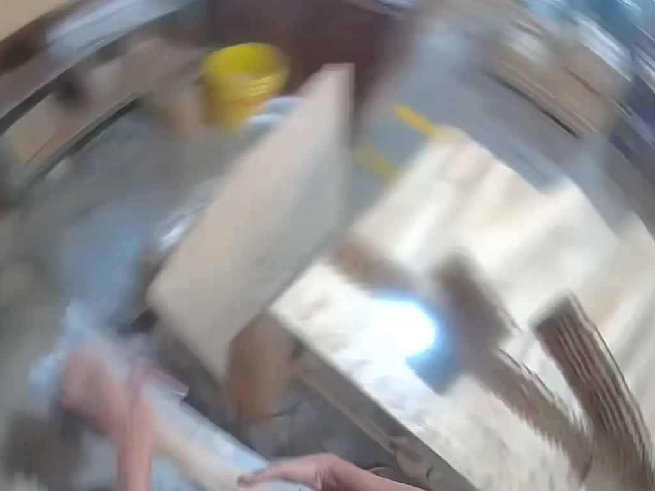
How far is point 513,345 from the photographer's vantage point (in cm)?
67.1

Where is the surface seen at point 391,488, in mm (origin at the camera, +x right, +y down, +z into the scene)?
(95, 322, 454)

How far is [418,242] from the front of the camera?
0.747m

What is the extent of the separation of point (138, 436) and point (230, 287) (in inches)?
12.75

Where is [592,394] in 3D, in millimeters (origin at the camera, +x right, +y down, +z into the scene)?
(538, 273, 615)

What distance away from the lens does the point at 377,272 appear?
72.8cm

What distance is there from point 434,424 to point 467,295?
0.802 ft

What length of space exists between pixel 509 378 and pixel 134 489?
26.13 inches

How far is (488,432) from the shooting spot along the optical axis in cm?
65.4

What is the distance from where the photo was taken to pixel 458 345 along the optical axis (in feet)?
2.267

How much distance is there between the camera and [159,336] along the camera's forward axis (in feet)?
2.159

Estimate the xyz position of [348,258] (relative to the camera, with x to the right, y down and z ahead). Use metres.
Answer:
(0.040, 0.023, 0.736)

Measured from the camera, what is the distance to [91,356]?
47.4cm

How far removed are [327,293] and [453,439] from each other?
36.9 centimetres

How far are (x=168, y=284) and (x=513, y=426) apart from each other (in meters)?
0.699

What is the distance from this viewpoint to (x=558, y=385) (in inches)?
25.41

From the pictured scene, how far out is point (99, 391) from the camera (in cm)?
43.5
